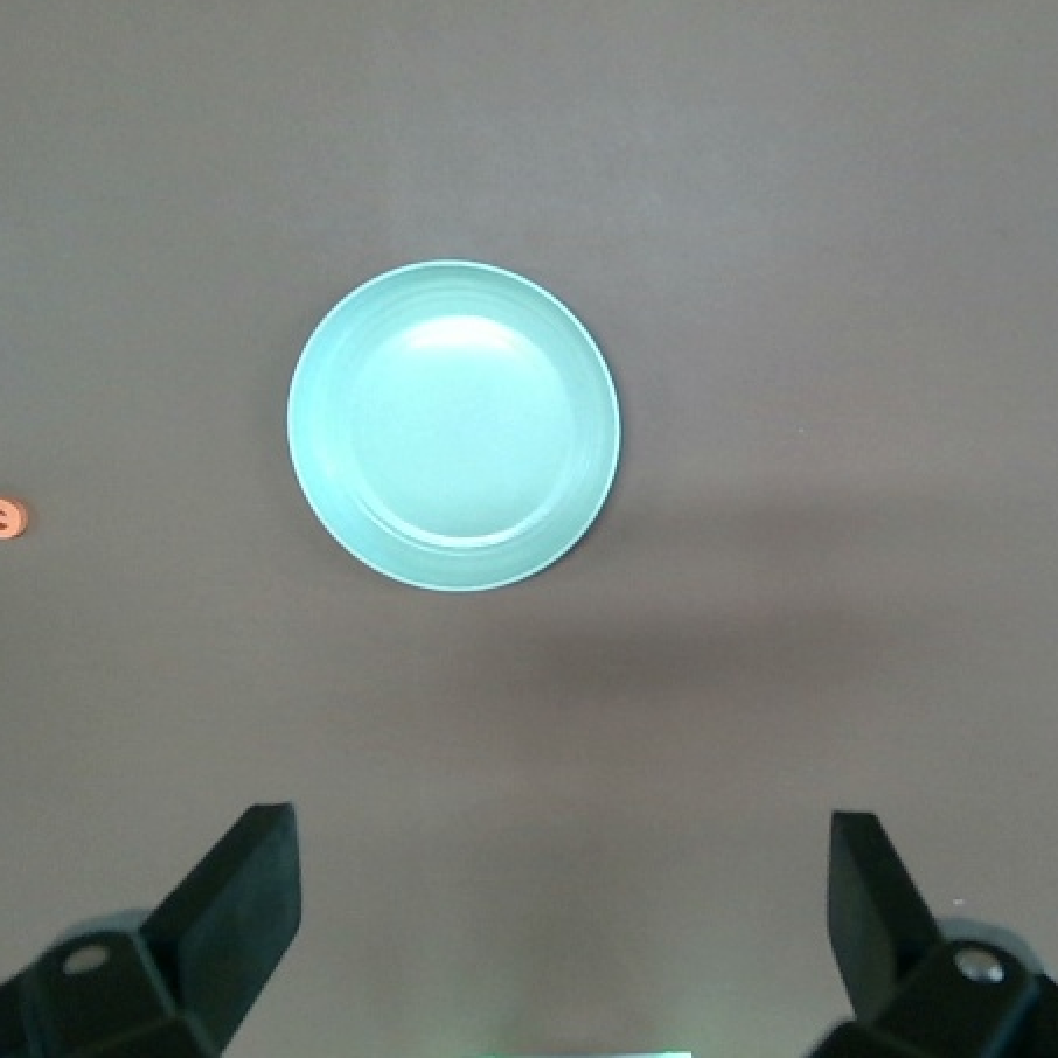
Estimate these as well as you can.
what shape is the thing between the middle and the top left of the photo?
it's round, like a circle.
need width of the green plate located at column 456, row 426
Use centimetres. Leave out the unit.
20
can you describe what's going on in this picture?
a shiny mint-green plate sits empty on a plain grayish-brown surface, seen from above. two dark gripper fingers poke in from the bottom corners, and a small orange object is cut off at the left edge. a thin pale strip also just shows at the bottom edge.
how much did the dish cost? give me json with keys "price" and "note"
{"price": null, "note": "can't tell the price from a photo"}
